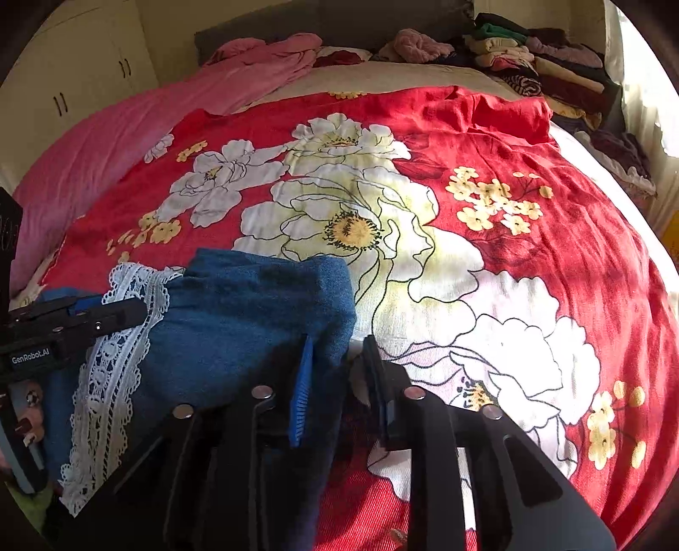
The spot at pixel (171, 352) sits 12 centimetres from the camera.
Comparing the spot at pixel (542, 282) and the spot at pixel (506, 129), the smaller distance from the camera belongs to the spot at pixel (542, 282).
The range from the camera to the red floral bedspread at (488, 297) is 13 centimetres.
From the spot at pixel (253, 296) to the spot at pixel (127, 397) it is 10 centimetres.
